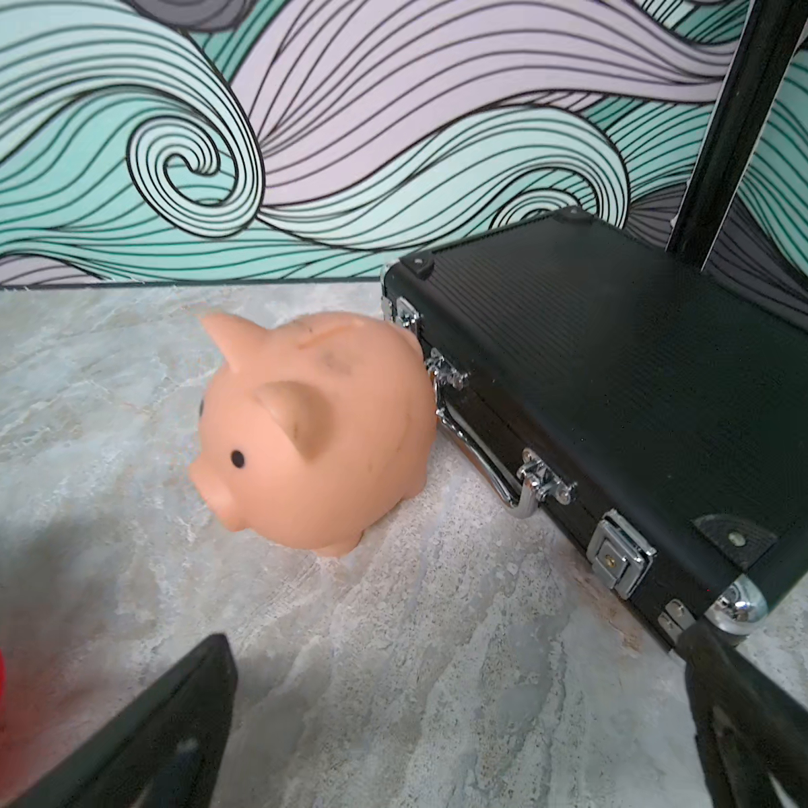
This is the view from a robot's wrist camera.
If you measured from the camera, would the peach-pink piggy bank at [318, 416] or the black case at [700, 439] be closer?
the peach-pink piggy bank
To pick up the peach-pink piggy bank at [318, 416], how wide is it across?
10.9 cm
